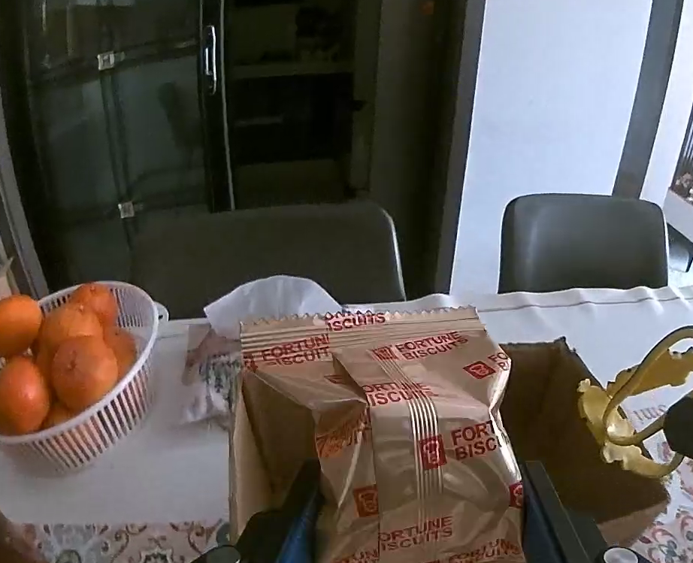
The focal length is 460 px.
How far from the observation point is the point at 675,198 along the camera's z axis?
7.290ft

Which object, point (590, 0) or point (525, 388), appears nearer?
point (525, 388)

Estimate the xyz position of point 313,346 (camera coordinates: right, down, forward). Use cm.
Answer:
(-0.8, 1.6, 11.0)

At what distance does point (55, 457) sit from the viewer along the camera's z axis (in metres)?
0.362

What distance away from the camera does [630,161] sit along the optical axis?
105.69 inches

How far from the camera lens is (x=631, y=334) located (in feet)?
1.800

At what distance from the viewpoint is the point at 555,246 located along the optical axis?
2.218 ft

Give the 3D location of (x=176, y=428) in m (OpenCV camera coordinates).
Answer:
(-0.179, 0.142, 0.435)

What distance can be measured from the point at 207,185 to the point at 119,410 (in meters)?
1.128

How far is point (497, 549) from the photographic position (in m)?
0.089

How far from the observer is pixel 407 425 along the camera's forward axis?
8.9 centimetres

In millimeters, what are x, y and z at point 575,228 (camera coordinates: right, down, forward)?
(366, -96, 685)

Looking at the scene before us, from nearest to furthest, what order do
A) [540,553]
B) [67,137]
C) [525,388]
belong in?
[540,553], [525,388], [67,137]

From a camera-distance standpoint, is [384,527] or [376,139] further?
[376,139]

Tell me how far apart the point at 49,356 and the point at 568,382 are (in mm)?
456

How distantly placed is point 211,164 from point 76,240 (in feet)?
1.885

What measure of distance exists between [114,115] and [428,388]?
150.2cm

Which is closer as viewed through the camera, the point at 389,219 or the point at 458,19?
the point at 389,219

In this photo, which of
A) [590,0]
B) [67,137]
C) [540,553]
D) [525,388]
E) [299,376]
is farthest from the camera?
[67,137]

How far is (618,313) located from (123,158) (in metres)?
1.421

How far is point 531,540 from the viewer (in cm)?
8.3

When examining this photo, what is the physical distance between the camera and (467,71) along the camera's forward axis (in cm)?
122.5

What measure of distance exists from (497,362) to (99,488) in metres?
0.417
